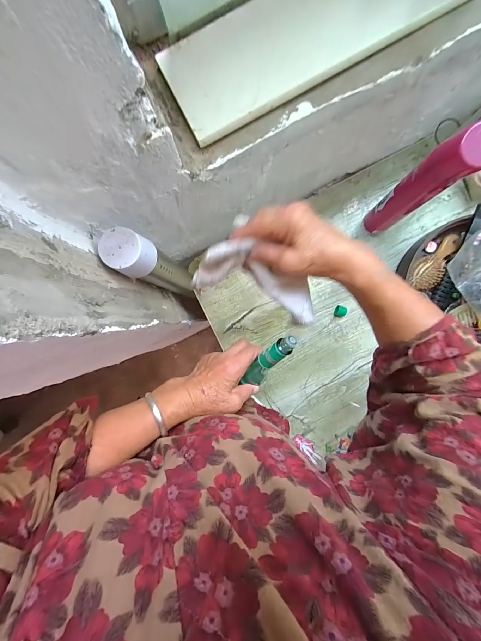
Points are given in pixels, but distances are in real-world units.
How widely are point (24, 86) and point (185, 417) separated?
0.321m

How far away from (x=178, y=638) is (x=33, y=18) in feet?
1.091

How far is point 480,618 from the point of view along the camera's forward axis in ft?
0.458

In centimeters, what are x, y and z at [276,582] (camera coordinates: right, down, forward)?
(2.4, 17.3, 17.2)

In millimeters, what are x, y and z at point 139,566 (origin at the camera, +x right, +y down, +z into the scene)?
(-68, 166, 176)

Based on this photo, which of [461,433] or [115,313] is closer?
[461,433]

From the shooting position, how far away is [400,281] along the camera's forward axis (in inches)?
10.46

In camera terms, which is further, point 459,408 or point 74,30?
point 459,408

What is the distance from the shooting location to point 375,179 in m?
0.537

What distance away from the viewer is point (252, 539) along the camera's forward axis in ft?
0.650

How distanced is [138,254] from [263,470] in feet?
0.872

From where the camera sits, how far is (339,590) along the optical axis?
16.6 centimetres

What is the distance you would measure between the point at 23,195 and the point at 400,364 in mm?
388

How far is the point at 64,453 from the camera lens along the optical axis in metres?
0.245

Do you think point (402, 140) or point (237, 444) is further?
point (402, 140)

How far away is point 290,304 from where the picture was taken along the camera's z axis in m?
0.320

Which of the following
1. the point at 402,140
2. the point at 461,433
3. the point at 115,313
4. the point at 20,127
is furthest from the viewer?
the point at 402,140

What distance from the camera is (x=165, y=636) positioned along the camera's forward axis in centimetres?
14.5

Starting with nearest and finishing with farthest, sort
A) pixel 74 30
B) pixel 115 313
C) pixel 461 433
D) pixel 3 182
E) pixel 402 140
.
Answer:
1. pixel 74 30
2. pixel 3 182
3. pixel 461 433
4. pixel 115 313
5. pixel 402 140

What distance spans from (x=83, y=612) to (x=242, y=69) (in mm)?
481

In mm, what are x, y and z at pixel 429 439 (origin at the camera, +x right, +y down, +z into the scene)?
(175, 110, 241)

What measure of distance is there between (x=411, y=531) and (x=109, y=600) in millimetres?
208

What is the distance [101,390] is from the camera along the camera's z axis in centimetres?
126.1
